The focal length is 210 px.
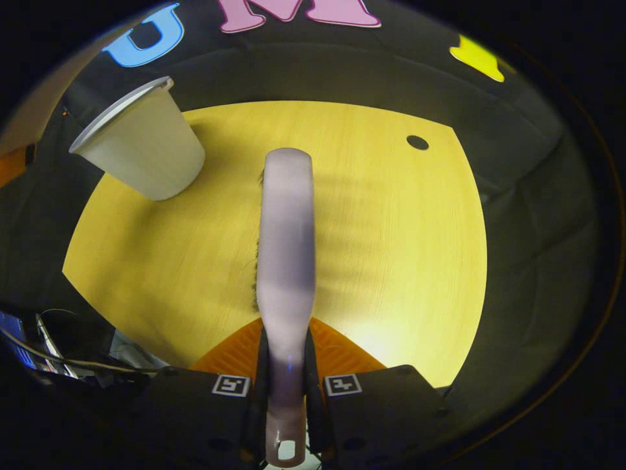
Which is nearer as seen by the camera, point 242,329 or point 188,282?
point 242,329

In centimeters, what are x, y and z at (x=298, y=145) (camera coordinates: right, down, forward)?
(-1.6, -13.7, 25.8)

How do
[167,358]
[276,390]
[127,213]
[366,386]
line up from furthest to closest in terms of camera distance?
[127,213], [167,358], [276,390], [366,386]

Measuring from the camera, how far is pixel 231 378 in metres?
0.06

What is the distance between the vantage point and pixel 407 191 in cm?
22.4

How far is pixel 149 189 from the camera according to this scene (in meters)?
0.20

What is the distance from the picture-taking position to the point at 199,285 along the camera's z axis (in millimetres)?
187

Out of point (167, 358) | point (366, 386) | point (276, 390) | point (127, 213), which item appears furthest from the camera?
point (127, 213)

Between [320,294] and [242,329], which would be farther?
[320,294]

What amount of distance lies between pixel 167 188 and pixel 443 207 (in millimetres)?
344

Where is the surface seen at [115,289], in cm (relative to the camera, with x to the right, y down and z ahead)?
(-26.8, 8.6, 18.0)

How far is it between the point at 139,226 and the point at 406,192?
1.169 feet

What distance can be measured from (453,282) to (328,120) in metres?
0.30

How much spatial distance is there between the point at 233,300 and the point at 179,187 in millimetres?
181

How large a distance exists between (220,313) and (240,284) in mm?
39

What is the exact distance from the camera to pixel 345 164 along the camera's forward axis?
0.795ft

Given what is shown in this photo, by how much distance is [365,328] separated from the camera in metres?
0.17

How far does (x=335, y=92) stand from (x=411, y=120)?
14.2cm

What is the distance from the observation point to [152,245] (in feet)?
0.67

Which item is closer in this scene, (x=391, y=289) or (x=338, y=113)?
(x=391, y=289)

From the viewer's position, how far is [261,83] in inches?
10.67

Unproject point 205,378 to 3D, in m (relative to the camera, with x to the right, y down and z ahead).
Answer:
(-0.040, 0.067, 0.056)

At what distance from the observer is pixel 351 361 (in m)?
0.09
